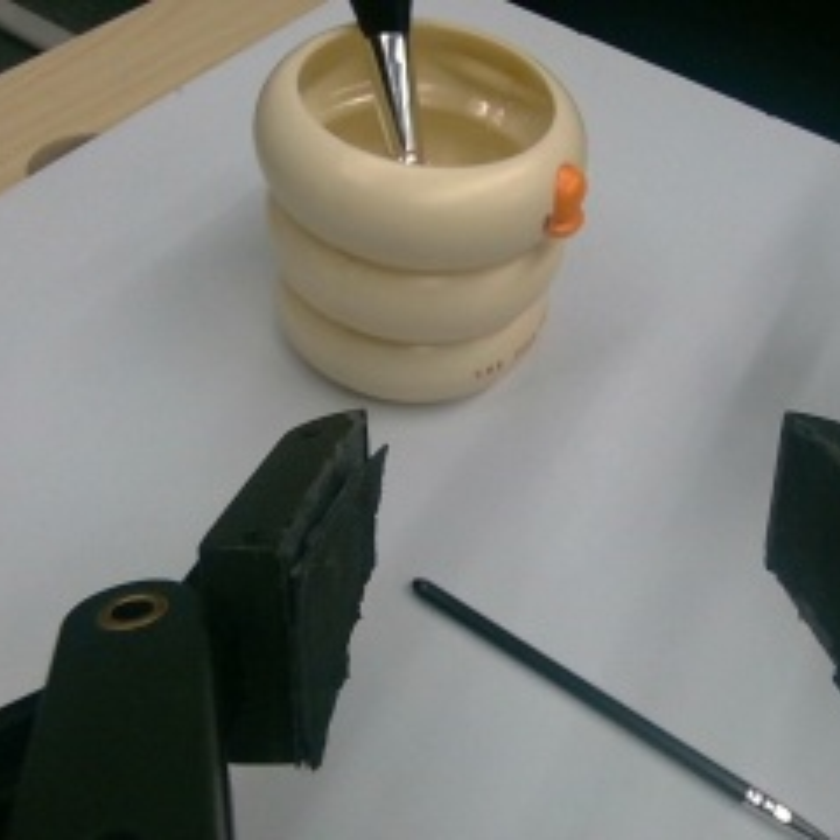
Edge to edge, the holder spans 10 cm.
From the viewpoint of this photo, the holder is 20 cm away.
